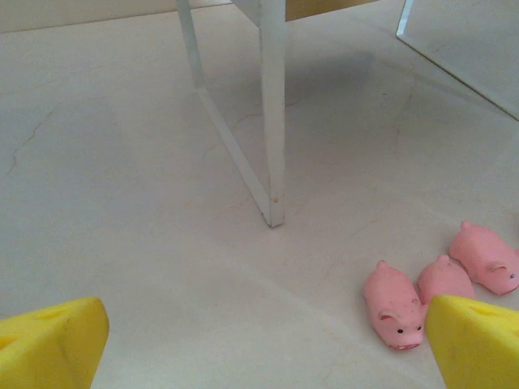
how far ahead of the gripper tips is the pink toy located at (397, 311) along its axis
1) 10.6 cm
2) 6.6 cm
3) 17.1 cm
2
Tell me whether the pink toy located at (397, 311) sits left of the fingers.
1) No
2) Yes
1
